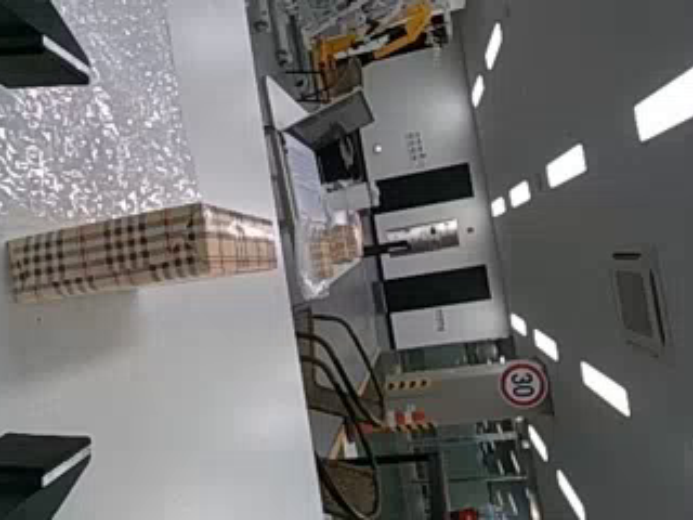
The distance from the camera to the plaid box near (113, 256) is 0.7 feet.
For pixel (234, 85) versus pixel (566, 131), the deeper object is pixel (566, 131).
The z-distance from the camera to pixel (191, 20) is 1.7 feet.
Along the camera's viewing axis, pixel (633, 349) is 14.1 feet out.
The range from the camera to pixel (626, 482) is 16.4 feet.
